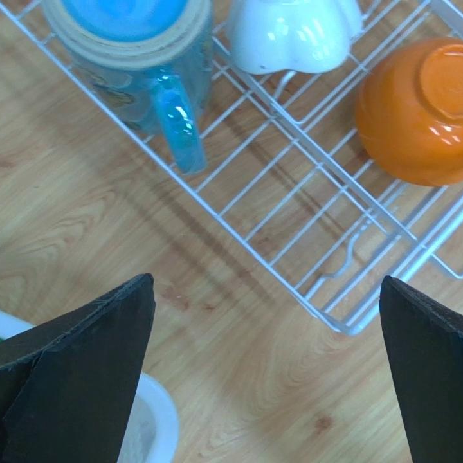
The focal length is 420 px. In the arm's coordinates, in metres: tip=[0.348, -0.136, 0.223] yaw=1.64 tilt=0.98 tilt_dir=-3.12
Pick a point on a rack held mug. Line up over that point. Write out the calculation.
Rack held mug: at (131, 58)
Spot straight below the gripper: (250, 281)
Offset right in the image ≈ -0.065 m
Offset up in the image ≈ 0.110 m
Image right, in the arm's axes = (cos(yaw), sin(yaw)) = (cos(1.64), sin(1.64)) = (-0.069, 0.998)
Image up, in the arm's axes = (-sin(yaw), cos(yaw)) = (-0.998, -0.069)
Move = offset right · image right + offset up · image up = -0.065 · (-0.069, 0.998) + 0.110 · (-0.998, -0.069) = (-0.105, -0.072) m
Goal = tip + move = (0.348, -0.136) + (-0.105, -0.072) = (0.243, -0.208) m
Length of the move = √((-0.105)² + (-0.072)²) = 0.127 m
Already lined up (within 0.02 m)? 0.127 ≥ 0.02, so no
